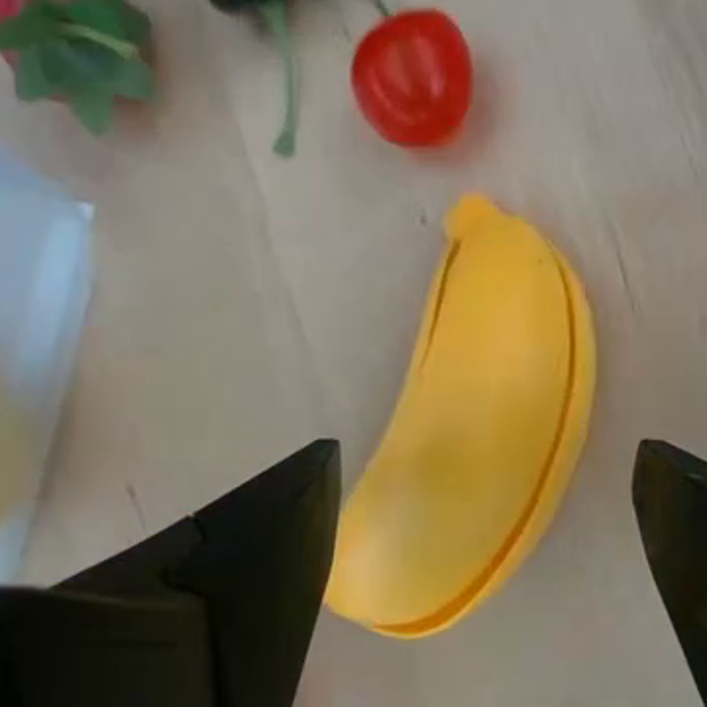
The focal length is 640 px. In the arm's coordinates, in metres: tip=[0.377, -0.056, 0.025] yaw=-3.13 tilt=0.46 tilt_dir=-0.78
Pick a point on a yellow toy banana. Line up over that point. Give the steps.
Yellow toy banana: pixel (476, 472)
Where the gripper would land: (492, 471)
Offset right in the picture ~ -0.002 m
Offset up in the picture ~ 0.000 m
Picture right, in the arm's axes = (cos(yaw), sin(yaw)) = (cos(-3.13), sin(-3.13)) = (-1.000, -0.012)
Picture up, in the arm's axes = (-sin(yaw), cos(yaw)) = (0.012, -1.000)
Move = offset right * picture right + offset up * picture up = -0.002 * (-1.000, -0.012) + 0.000 * (0.012, -1.000) = (0.002, 0.000) m
Goal = tip + move = (0.377, -0.056) + (0.002, 0.000) = (0.379, -0.056) m
Length of the move = sqrt(0.002**2 + 0.000**2) = 0.002 m
Lined up already (within 0.02 m)? 0.002 < 0.02, so yes
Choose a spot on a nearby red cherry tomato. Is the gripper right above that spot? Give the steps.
Nearby red cherry tomato: pixel (411, 73)
Where the gripper would land: (492, 471)
Offset right in the picture ~ -0.016 m
Offset up in the picture ~ 0.072 m
Picture right, in the arm's axes = (cos(yaw), sin(yaw)) = (cos(-3.13), sin(-3.13)) = (-1.000, -0.012)
Picture up, in the arm's axes = (-sin(yaw), cos(yaw)) = (0.012, -1.000)
Move = offset right * picture right + offset up * picture up = -0.016 * (-1.000, -0.012) + 0.072 * (0.012, -1.000) = (0.017, -0.072) m
Goal = tip + move = (0.377, -0.056) + (0.017, -0.072) = (0.394, -0.128) m
Length of the move = sqrt(0.017**2 + (-0.072)**2) = 0.074 m
Lined up (within 0.02 m)? 0.074 >= 0.02, so no
